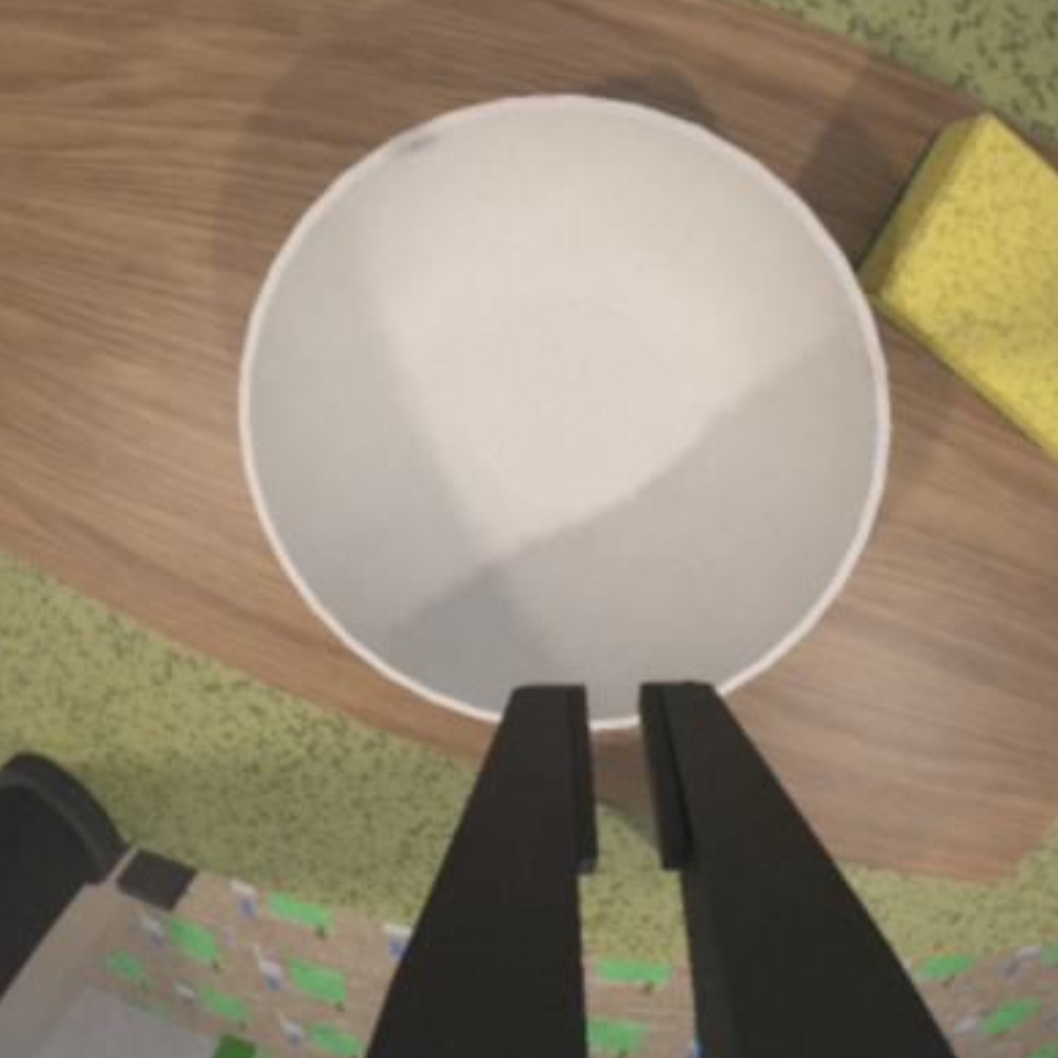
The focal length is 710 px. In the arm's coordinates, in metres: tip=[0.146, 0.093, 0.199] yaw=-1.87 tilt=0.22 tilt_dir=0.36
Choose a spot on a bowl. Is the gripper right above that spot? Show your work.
Bowl: pixel (564, 406)
Going straight down, the gripper lands at: (626, 431)
Gap right in the picture ≈ -0.018 m
Gap up in the picture ≈ 0.007 m
Picture right, in the arm's axes = (cos(yaw), sin(yaw)) = (cos(-1.87), sin(-1.87)) = (-0.295, -0.956)
Picture up, in the arm's axes = (-sin(yaw), cos(yaw)) = (0.956, -0.295)
Move = gap right * picture right + gap up * picture up = -0.018 * (-0.295, -0.956) + 0.007 * (0.956, -0.295) = (0.012, 0.015) m
Goal = tip + move = (0.146, 0.093) + (0.012, 0.015) = (0.158, 0.108) m
Distance to move = sqrt(0.012^2 + 0.015^2) = 0.019 m
Lined up (within 0.02 m)? 0.019 < 0.02, so yes
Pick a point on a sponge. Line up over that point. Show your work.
Sponge: pixel (1021, 292)
Going straight down, the gripper lands at: (626, 431)
Gap right in the picture ≈ 0.104 m
Gap up in the picture ≈ 0.049 m
Picture right, in the arm's axes = (cos(yaw), sin(yaw)) = (cos(-1.87), sin(-1.87)) = (-0.295, -0.956)
Picture up, in the arm's axes = (-sin(yaw), cos(yaw)) = (0.956, -0.295)
Move = gap right * picture right + gap up * picture up = 0.104 * (-0.295, -0.956) + 0.049 * (0.956, -0.295) = (0.016, -0.114) m
Goal = tip + move = (0.146, 0.093) + (0.016, -0.114) = (0.162, -0.021) m
Distance to move = sqrt(0.016^2 + (-0.114)^2) = 0.115 m
Lined up before the move (within 0.02 m)? 0.115 >= 0.02, so no
